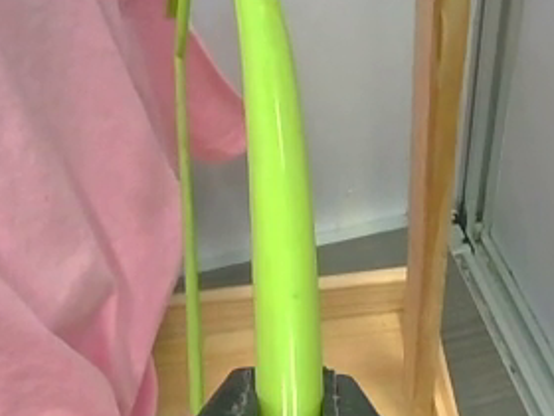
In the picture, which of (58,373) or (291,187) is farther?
(58,373)

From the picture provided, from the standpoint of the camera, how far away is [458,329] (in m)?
0.717

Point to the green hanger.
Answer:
[272,189]

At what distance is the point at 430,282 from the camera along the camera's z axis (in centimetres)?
49.3

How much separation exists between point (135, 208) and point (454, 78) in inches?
9.01

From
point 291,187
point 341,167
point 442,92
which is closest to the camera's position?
point 291,187

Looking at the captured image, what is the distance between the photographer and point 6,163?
0.407 m

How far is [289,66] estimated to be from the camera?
0.162 metres

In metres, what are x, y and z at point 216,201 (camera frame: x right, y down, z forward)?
(-0.060, -0.006, 0.782)

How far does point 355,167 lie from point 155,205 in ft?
1.042

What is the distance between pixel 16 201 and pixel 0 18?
0.297 ft

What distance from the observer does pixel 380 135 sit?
30.48 inches

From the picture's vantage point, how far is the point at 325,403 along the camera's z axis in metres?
0.122

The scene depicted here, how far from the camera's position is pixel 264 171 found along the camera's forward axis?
5.65 inches

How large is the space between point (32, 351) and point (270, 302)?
308 millimetres

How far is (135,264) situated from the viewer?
51.6 centimetres

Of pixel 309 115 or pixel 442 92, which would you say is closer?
pixel 442 92

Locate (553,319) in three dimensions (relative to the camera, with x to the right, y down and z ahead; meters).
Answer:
(0.261, 0.105, 0.718)
